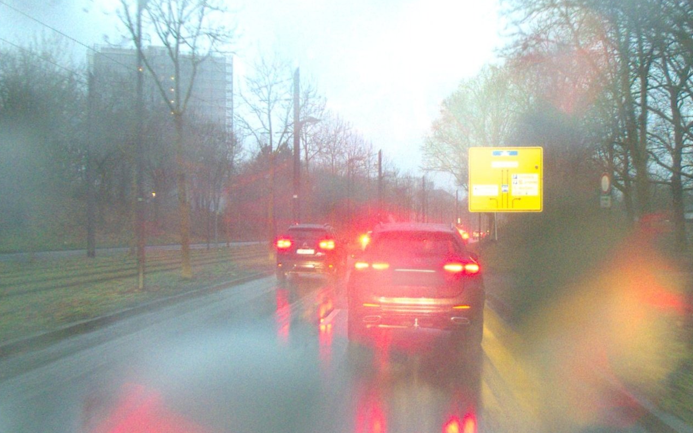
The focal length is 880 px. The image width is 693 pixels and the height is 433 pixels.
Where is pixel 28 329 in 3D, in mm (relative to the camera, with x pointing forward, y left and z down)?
(12078, 4226, 1445)

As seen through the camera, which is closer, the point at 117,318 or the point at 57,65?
the point at 117,318

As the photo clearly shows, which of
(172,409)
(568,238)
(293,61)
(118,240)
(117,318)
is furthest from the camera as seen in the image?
(118,240)

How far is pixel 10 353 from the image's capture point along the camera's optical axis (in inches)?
421

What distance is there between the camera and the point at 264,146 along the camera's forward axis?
35.6 m

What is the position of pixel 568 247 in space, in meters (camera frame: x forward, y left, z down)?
(41.21, -10.56, 1.40)

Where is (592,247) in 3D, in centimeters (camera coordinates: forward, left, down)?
(4097, -1161, 140)

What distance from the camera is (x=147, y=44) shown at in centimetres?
2273

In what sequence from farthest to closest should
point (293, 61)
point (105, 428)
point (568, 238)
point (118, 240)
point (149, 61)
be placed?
point (118, 240) → point (568, 238) → point (293, 61) → point (149, 61) → point (105, 428)

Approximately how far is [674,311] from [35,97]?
29409mm

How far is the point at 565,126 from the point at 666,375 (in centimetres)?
3408

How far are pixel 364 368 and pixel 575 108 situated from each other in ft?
107

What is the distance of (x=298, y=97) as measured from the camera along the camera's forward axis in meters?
35.7

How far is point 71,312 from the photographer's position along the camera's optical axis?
559 inches

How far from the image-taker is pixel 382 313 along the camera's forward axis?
1096 cm

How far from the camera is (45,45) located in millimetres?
36381

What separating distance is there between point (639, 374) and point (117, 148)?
41.9 m

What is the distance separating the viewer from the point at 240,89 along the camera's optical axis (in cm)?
3546

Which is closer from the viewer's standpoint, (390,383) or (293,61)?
(390,383)

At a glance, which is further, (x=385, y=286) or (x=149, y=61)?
(x=149, y=61)

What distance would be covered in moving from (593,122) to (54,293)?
92.2ft

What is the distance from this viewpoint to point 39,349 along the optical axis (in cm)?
1128

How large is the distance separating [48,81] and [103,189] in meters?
36.4
